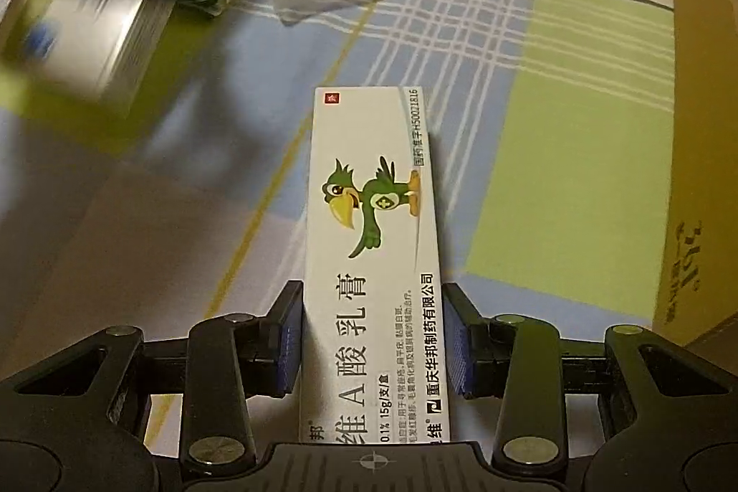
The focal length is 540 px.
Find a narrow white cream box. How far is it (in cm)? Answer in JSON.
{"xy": [372, 384], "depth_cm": 12.1}
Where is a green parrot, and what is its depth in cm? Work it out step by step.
Location: (380, 193)
Edges: (333, 213), (419, 175)
Size in the image = sqrt((419 - 333)**2 + (213 - 175)**2) = 94 px
Real size ~ 2.7 cm
Distance = focal length * real size / size in the image = 540 * 2.7 / 94 = 15.5 cm
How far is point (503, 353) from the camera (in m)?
0.096
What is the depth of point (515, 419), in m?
0.065
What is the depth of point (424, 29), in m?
0.242
